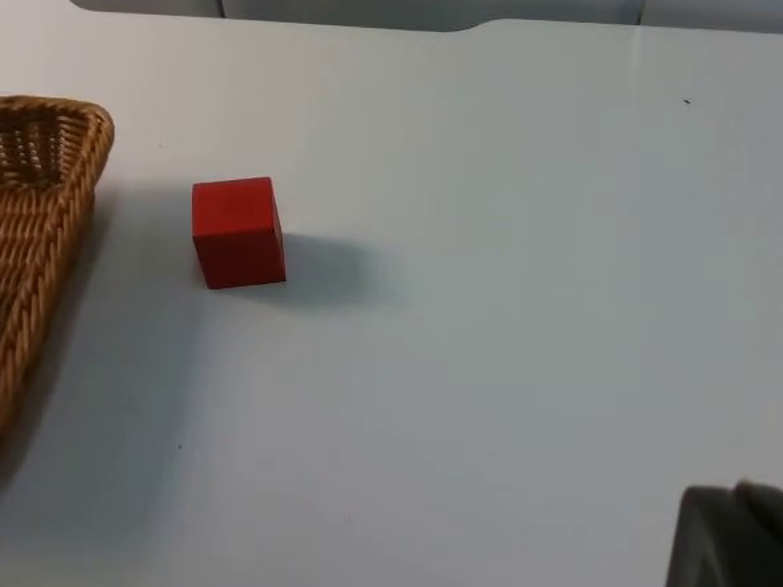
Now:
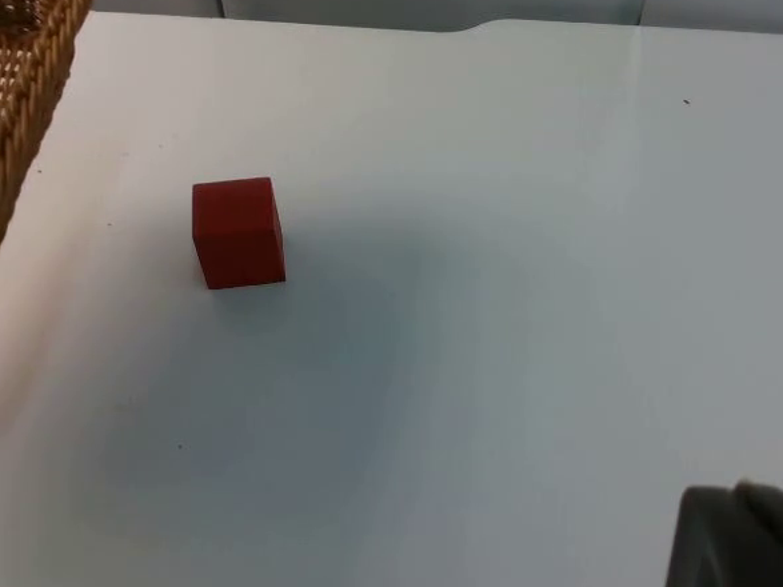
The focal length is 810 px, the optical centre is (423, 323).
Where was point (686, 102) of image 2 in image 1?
[686, 101]
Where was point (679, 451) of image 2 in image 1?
[679, 452]
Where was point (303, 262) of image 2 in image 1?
[303, 262]
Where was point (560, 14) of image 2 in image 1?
[560, 13]
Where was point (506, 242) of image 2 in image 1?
[506, 242]
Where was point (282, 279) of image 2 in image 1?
[282, 279]
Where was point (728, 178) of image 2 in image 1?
[728, 178]
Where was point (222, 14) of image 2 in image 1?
[221, 12]
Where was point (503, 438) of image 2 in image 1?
[503, 439]
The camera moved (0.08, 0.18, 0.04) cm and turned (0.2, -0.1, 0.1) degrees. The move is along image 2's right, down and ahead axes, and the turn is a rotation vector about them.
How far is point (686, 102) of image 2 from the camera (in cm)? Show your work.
In image 1: (686, 101)
Lens distortion: small
Corrected for the turn = (686, 101) rotated by (-0.2, 0.1, -0.1) degrees = (687, 103)
Parallax in x = 687 - 686 = 1 px, too small to triangulate
Depth by eye ~ 66.1 cm
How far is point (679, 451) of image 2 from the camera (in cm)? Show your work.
In image 1: (679, 452)
Lens distortion: small
Corrected for the turn = (679, 452) rotated by (-0.2, 0.1, -0.1) degrees = (681, 455)
Parallax in y = 455 - 451 = 4 px, too small to triangulate
Depth by eye ~ 44.2 cm
